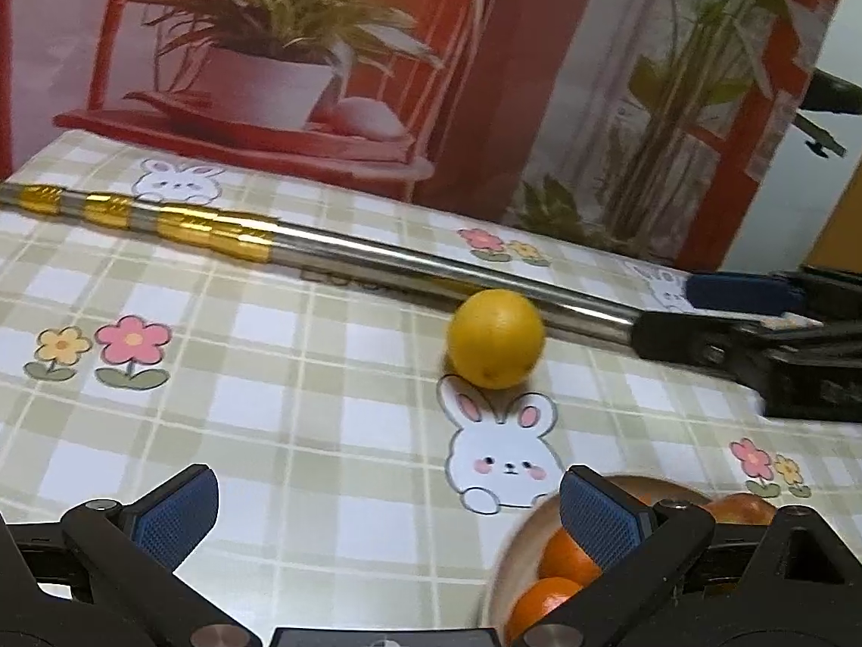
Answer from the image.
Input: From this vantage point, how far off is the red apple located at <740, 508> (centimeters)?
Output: 20.9cm
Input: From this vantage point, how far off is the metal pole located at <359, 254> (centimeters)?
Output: 34.8cm
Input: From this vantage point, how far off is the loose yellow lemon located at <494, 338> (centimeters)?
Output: 28.9cm
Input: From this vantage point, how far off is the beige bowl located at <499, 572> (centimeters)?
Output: 19.7cm
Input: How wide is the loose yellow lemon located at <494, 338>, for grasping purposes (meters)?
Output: 0.052m
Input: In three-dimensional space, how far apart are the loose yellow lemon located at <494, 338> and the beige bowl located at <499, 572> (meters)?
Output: 0.128m
